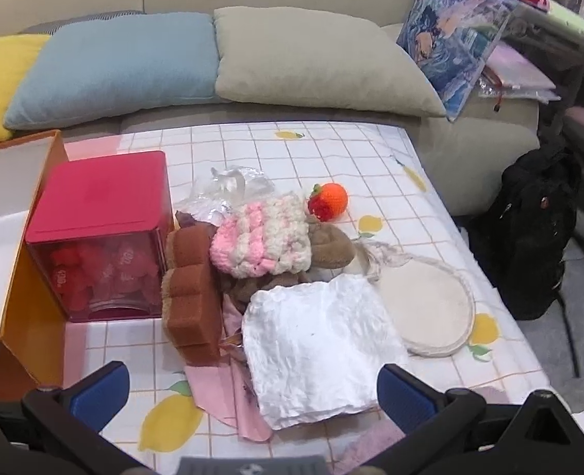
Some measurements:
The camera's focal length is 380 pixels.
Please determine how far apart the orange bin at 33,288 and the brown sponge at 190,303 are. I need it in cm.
About 13.7 cm
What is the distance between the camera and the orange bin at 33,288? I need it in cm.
About 26.4 cm
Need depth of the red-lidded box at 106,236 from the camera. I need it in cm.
About 27.1 cm
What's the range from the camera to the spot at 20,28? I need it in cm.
About 91.1 cm
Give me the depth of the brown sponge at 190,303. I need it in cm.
About 28.0 cm
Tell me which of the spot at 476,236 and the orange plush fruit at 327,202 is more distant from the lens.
The spot at 476,236
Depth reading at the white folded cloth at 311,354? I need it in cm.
About 27.3 cm
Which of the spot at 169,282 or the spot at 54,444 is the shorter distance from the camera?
The spot at 54,444
